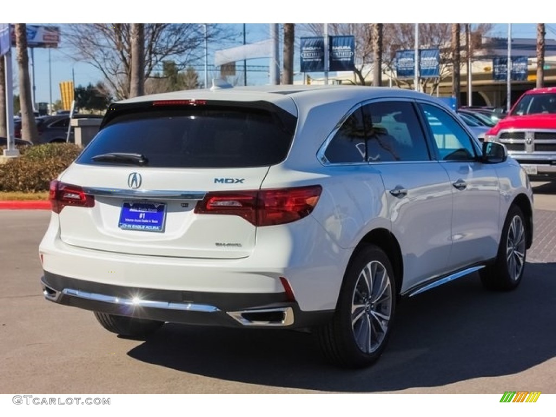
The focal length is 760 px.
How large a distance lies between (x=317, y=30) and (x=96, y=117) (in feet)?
68.5

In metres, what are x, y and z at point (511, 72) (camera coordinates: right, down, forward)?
(15.07, -8.79, 48.97)

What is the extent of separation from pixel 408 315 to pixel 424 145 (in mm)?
1458

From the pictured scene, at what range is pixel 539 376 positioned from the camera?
4.87 meters

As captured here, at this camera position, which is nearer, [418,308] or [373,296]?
[373,296]

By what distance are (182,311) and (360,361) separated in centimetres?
127

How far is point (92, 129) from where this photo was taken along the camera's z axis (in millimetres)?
20125

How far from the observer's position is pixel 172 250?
4.45m

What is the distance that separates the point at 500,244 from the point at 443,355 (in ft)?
6.63

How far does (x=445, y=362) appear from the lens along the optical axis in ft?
16.8

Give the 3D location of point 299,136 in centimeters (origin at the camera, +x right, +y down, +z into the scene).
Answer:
(13, -44, 464)

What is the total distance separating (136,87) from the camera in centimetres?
1891

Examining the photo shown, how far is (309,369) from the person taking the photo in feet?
16.4

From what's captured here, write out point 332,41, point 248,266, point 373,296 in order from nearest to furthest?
point 248,266 → point 373,296 → point 332,41

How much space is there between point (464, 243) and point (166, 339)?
2.53 m

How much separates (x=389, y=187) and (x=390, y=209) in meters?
0.16

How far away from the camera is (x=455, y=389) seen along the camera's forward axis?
15.2 ft

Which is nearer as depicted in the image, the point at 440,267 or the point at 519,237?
the point at 440,267

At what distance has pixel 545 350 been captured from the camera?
539cm

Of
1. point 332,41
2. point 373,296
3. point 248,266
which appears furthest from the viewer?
point 332,41

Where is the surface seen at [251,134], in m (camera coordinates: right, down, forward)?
(-0.16, -0.45, 4.60)

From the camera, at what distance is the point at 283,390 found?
4.64 meters
